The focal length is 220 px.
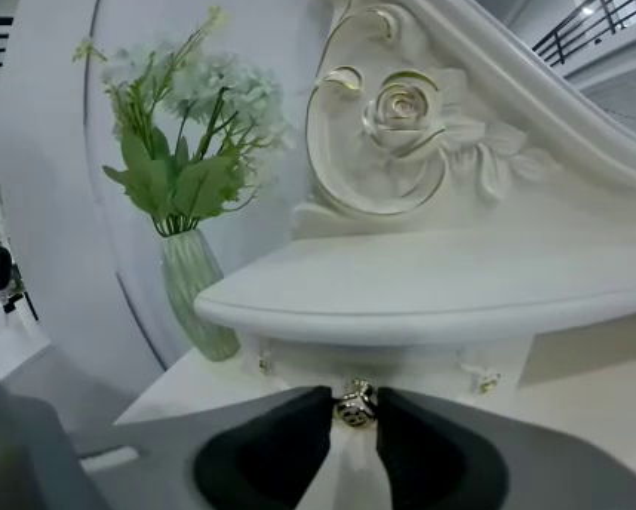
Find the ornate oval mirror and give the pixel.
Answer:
(549, 33)

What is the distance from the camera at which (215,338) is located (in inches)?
8.11

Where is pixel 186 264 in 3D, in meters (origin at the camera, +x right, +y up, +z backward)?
(-0.113, -0.007, -0.182)

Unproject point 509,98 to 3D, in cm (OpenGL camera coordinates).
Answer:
(14.2, 12.9, -11.8)

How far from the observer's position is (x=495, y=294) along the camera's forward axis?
0.232 ft

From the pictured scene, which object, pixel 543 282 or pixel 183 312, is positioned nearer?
pixel 543 282

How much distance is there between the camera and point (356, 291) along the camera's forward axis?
9.7cm

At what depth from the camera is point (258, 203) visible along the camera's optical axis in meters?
0.242

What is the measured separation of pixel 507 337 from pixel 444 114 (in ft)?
0.541

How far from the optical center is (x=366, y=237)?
0.189 meters

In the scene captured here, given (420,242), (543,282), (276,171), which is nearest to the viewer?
(543,282)

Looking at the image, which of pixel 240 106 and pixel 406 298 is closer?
pixel 406 298

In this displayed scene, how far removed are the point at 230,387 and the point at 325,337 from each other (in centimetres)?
15.0

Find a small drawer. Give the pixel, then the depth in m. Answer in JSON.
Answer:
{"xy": [390, 362], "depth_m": 0.107}

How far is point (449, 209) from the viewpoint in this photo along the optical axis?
0.546 feet

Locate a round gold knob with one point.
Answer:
[356,403]

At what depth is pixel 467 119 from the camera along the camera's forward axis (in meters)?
0.142

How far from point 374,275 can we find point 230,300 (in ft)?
0.249

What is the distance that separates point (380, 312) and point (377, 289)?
1.9 cm

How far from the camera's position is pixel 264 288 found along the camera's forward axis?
0.122m
